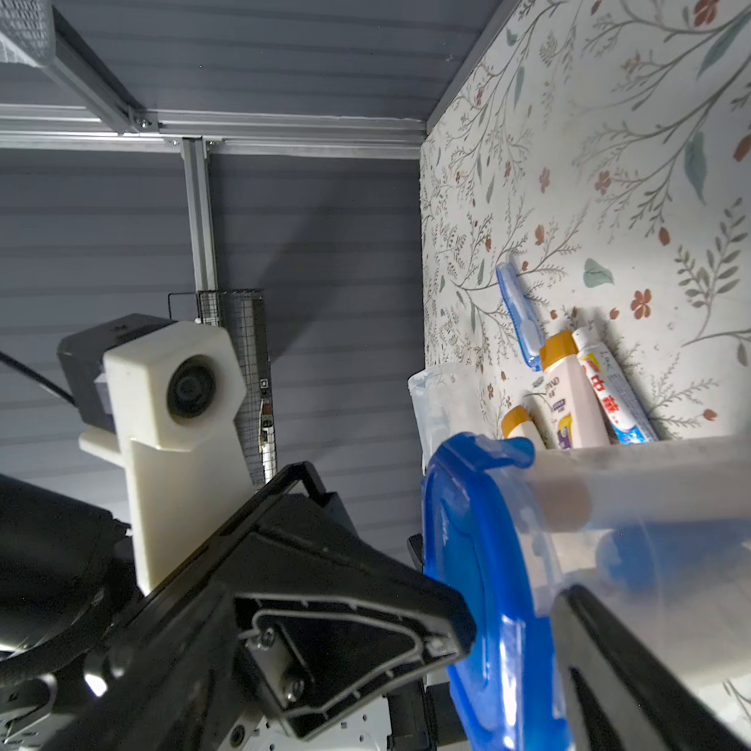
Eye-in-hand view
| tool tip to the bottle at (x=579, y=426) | 8 inches |
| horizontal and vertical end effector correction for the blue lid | 1 inch to the right and 1 inch down |
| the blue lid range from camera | 4 inches |
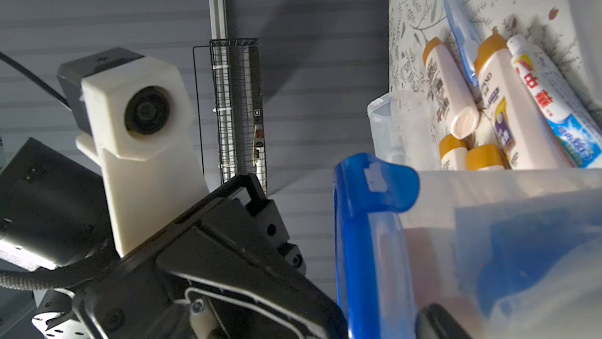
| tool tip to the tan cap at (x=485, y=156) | 9 inches |
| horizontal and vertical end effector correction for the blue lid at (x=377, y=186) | 1 inch to the right and 1 inch up |
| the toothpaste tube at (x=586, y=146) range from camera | 7 inches |
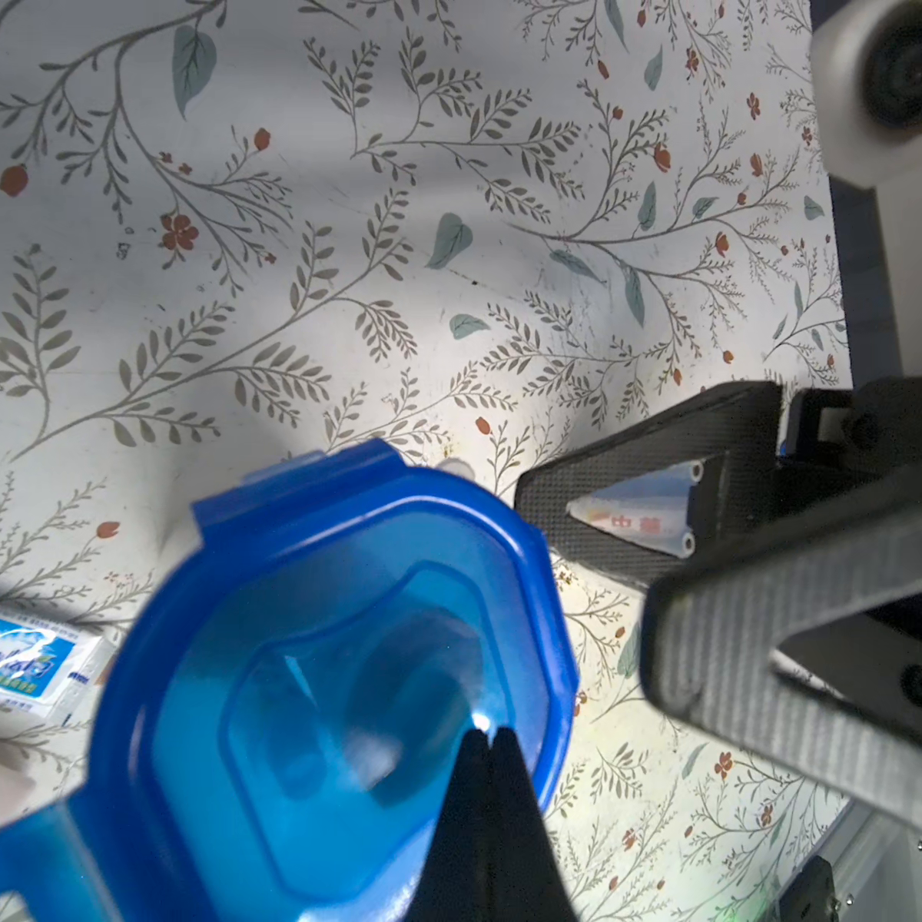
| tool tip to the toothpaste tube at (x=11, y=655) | 7 inches |
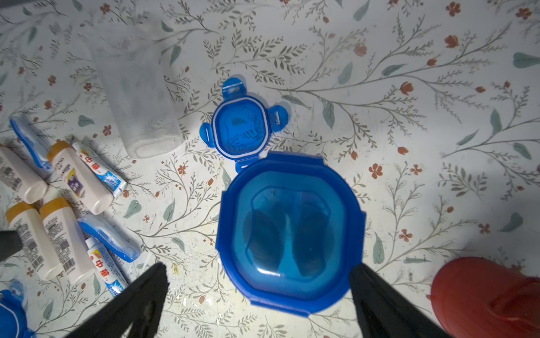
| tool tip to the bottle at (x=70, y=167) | 13 inches |
